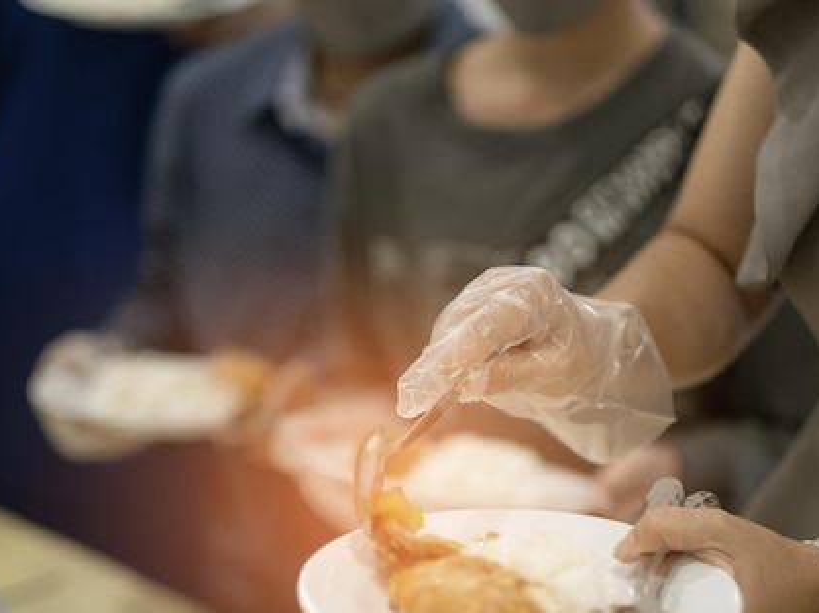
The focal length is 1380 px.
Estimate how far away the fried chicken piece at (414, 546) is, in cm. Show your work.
Opposite edges: (381, 575), (461, 545)
Actual size ~ 6.5 cm
Apparent size = sqrt((461 - 381)**2 + (575 - 545)**2) = 85 px
Depth = focal length * actual size / apparent size = 1380 * 6.5 / 85 = 105.5 cm
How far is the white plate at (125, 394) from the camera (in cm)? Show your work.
Opposite edges: (29, 394), (245, 394)
Actual size ~ 39.3 cm
Apparent size = 245 - 29 = 216 px
Depth = focal length * actual size / apparent size = 1380 * 39.3 / 216 = 251.1 cm
